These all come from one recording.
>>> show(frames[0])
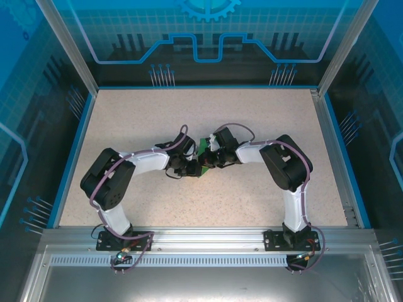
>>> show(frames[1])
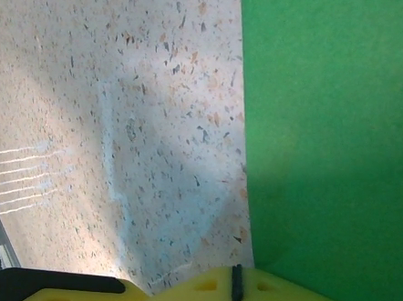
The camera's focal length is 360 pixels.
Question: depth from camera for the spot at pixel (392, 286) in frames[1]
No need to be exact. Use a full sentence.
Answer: Measured from the camera, the spot at pixel (392, 286) in frames[1] is 6 centimeters away.

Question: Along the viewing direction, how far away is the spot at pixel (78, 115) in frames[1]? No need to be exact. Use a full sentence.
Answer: The distance between the camera and the spot at pixel (78, 115) in frames[1] comes out to 19 centimeters.

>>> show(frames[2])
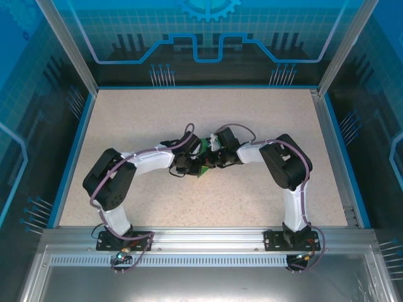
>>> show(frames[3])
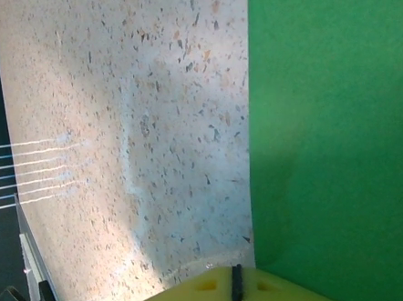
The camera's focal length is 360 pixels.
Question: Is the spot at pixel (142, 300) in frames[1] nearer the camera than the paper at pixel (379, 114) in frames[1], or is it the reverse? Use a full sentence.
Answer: The nearer to the camera, of the spot at pixel (142, 300) in frames[1] and the paper at pixel (379, 114) in frames[1], is the paper at pixel (379, 114) in frames[1].

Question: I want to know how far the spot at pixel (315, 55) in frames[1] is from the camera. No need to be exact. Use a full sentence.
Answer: The camera is separated from the spot at pixel (315, 55) in frames[1] by 7 centimeters.

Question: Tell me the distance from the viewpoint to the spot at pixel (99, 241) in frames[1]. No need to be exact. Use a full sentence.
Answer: The distance from the camera to the spot at pixel (99, 241) in frames[1] is 19 centimeters.

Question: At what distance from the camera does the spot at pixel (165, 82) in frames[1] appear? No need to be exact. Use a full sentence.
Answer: The spot at pixel (165, 82) in frames[1] is at a depth of 11 centimeters.

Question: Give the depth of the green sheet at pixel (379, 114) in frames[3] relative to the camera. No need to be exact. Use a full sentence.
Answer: The camera sees the green sheet at pixel (379, 114) in frames[3] at a depth of 6 centimeters.

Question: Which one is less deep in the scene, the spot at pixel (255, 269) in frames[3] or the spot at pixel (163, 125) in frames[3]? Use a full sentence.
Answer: Between the spot at pixel (255, 269) in frames[3] and the spot at pixel (163, 125) in frames[3], the one closer to the camera is the spot at pixel (255, 269) in frames[3].

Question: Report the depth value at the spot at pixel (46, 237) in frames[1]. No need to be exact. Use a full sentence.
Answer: Relative to the camera, the spot at pixel (46, 237) in frames[1] sits at a depth of 31 centimeters.

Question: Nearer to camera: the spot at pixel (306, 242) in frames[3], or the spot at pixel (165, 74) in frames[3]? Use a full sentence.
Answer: Looking at the spot at pixel (306, 242) in frames[3] and the spot at pixel (165, 74) in frames[3], the camera sits closer to the spot at pixel (306, 242) in frames[3].

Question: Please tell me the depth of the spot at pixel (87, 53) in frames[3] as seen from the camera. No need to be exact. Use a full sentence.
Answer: The distance between the lens and the spot at pixel (87, 53) in frames[3] is 18 centimeters.

